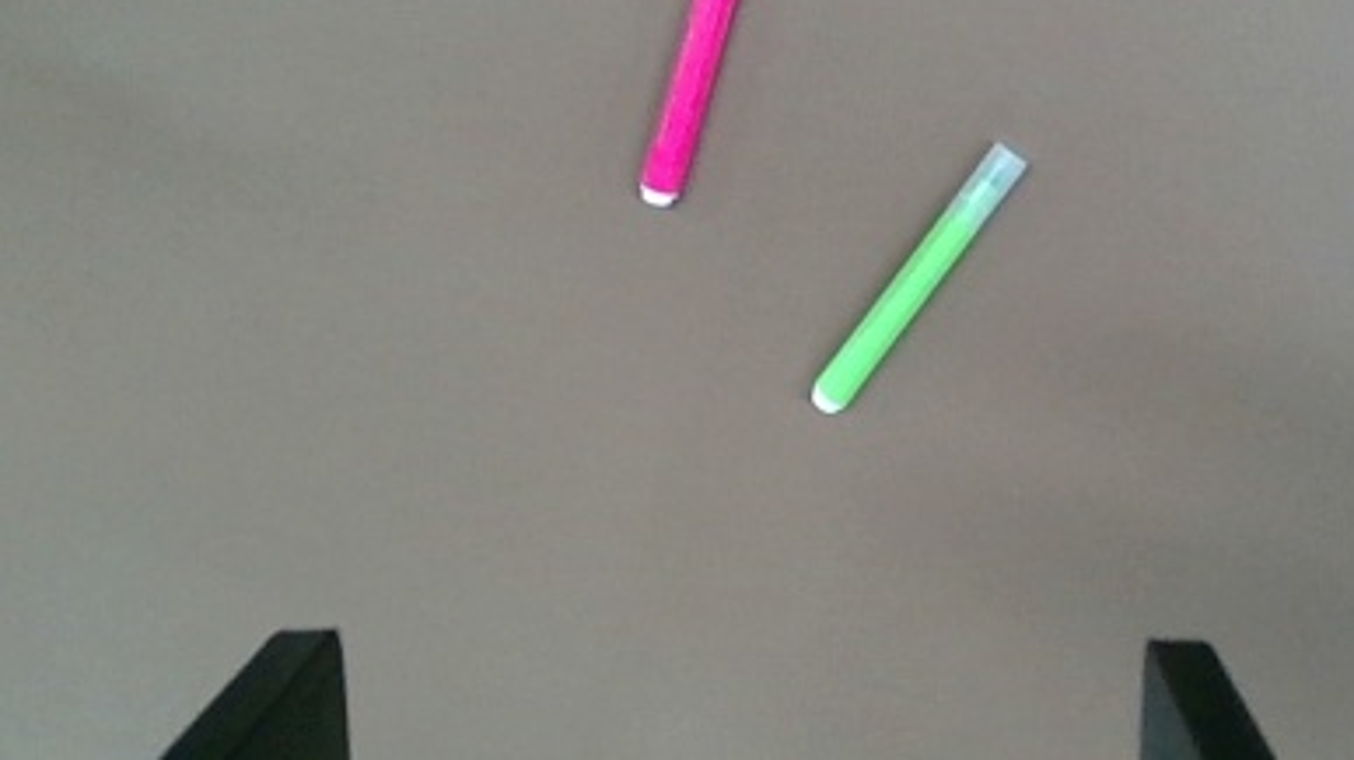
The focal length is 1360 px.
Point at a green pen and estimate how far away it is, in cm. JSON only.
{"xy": [914, 278], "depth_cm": 55.0}
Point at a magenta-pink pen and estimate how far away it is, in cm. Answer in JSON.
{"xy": [697, 50], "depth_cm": 53.9}
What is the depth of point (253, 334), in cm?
57.4
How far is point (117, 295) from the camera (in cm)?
57.3
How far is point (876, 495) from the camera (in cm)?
57.8
